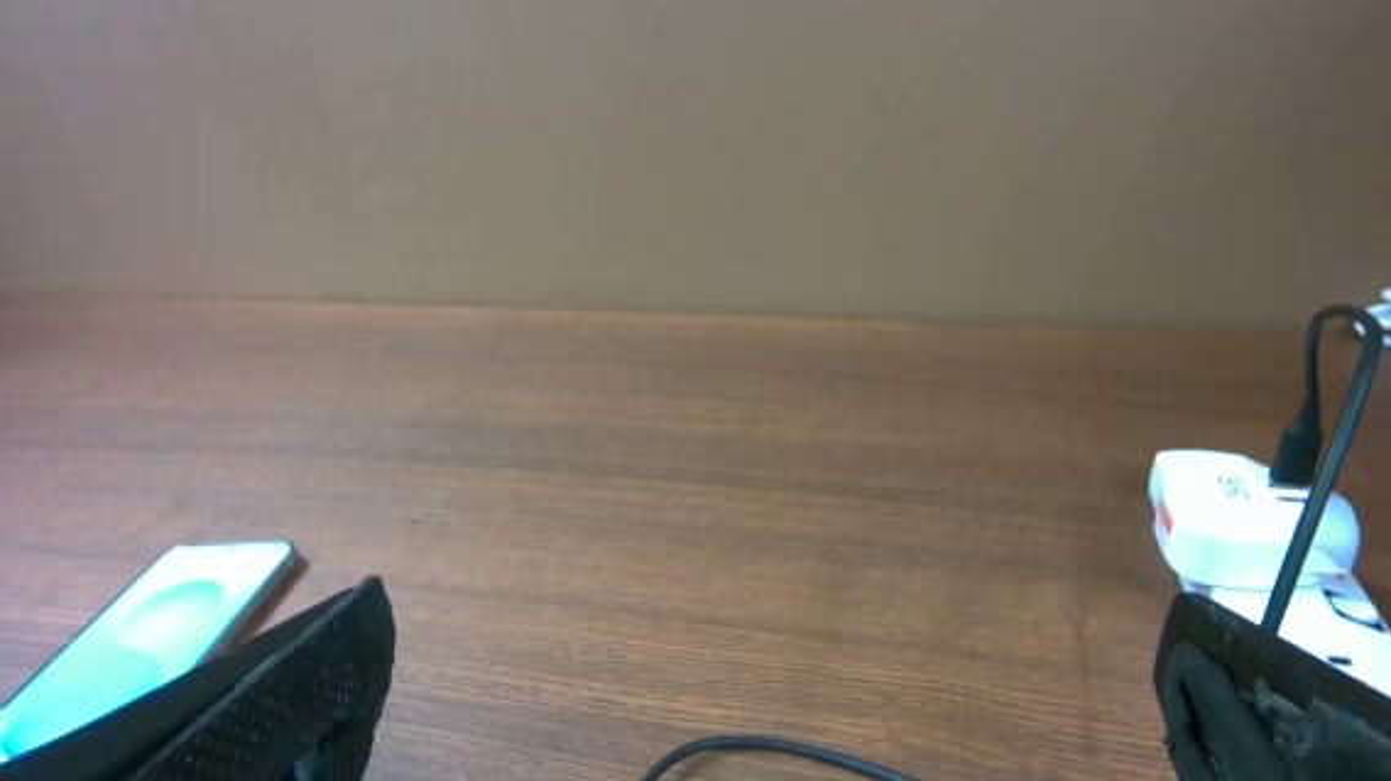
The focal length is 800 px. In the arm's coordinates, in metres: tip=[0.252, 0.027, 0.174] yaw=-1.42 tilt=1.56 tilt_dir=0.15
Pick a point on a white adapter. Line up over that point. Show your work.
White adapter: at (1228, 515)
Where the gripper would land: below the picture
Offset right in the picture ≈ 0.174 m
Offset up in the picture ≈ 0.184 m
Picture right, in the arm's axes = (cos(yaw), sin(yaw)) = (cos(-1.42), sin(-1.42)) = (0.150, -0.989)
Picture up, in the arm's axes = (-sin(yaw), cos(yaw)) = (0.989, 0.150)
Move = offset right × picture right + offset up × picture up = 0.174 × (0.150, -0.989) + 0.184 × (0.989, 0.150) = (0.208, -0.144) m
New position = tip + move = (0.252, 0.027) + (0.208, -0.144) = (0.460, -0.117) m
Length of the move = √(0.208² + (-0.144)²) = 0.253 m
Lined up to begin with (within 0.02 m)? 0.253 ≥ 0.02, so no
